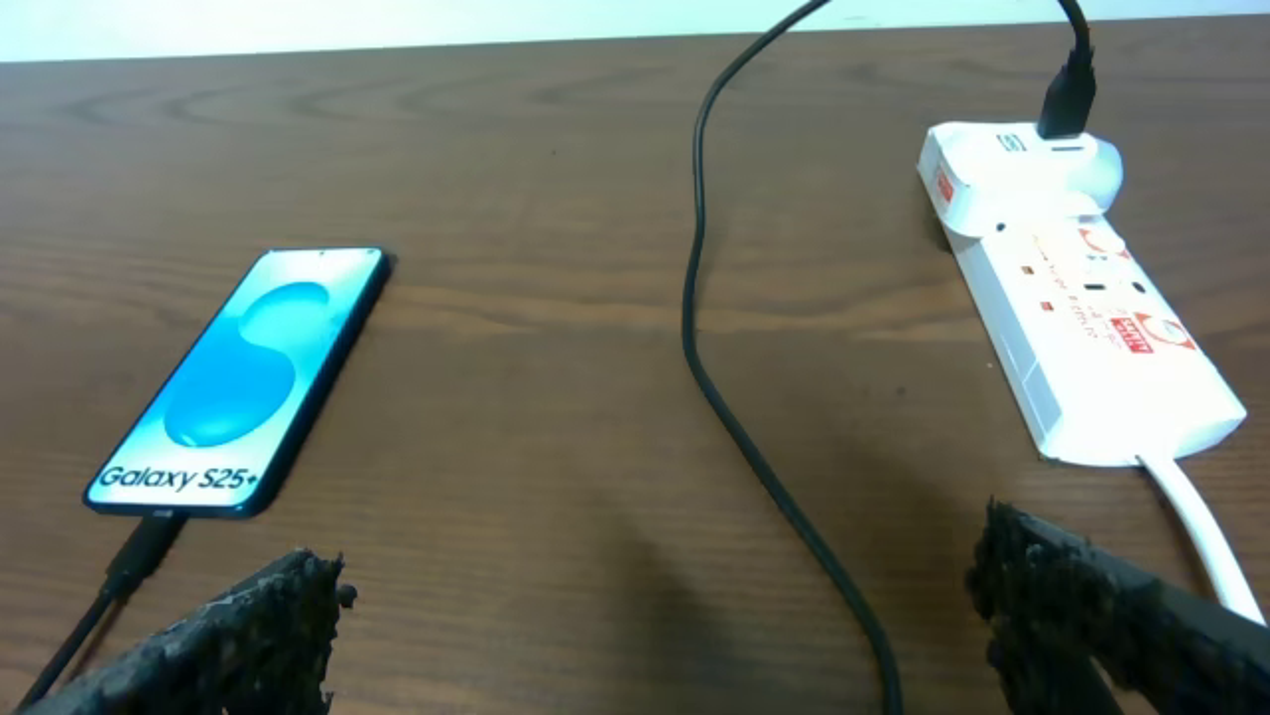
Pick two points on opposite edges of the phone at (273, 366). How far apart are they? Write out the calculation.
Actual size ≈ 15.5 cm
Edge pixels: (165, 511), (361, 249)
Apparent size = √((361 − 165)² + (511 − 249)²) = 327 px
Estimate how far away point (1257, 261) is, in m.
0.299
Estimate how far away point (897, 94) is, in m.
0.437
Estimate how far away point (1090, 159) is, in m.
0.265
